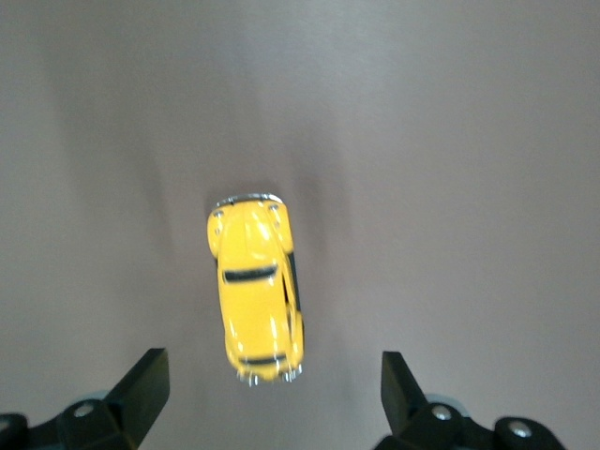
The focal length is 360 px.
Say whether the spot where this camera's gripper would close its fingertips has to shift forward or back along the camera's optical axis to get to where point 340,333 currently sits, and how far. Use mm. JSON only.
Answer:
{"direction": "forward", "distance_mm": 63}

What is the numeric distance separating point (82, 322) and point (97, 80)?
0.14 m

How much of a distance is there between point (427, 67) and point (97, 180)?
205 mm

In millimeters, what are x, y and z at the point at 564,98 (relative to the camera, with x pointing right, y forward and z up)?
(154, 211, 75)

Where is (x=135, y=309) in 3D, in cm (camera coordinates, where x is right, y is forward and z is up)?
(-10.3, 22.2, -5.1)

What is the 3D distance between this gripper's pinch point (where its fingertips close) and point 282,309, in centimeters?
3.1

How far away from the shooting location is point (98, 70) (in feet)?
0.68

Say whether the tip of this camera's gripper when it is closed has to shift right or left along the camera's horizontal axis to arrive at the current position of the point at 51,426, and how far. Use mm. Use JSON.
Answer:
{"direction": "left", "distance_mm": 62}

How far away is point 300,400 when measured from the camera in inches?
9.09

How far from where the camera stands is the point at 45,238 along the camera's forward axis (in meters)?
0.22

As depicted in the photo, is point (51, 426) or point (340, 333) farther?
point (340, 333)

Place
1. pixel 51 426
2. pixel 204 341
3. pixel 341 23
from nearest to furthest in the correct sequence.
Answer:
pixel 51 426, pixel 341 23, pixel 204 341

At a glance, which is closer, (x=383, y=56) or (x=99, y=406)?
(x=99, y=406)

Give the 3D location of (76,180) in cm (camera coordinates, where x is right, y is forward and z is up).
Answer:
(-13.4, 21.3, 2.7)

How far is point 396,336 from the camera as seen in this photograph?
227 mm

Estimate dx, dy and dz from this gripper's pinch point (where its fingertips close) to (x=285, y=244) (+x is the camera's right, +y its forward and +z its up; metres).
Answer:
(0.002, 0.034, 0.050)

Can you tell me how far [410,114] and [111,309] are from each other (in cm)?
21.6

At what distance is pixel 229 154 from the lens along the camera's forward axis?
21.3 cm

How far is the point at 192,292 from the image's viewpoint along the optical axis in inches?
8.75

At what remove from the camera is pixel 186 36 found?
205 millimetres

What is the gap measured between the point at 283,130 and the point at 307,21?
0.06 meters

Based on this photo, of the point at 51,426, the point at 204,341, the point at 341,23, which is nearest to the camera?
the point at 51,426

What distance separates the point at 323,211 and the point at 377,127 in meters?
0.06

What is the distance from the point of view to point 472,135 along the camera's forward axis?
21.3 centimetres

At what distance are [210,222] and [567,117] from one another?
0.22m

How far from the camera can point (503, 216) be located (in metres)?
0.22

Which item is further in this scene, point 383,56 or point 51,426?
point 383,56
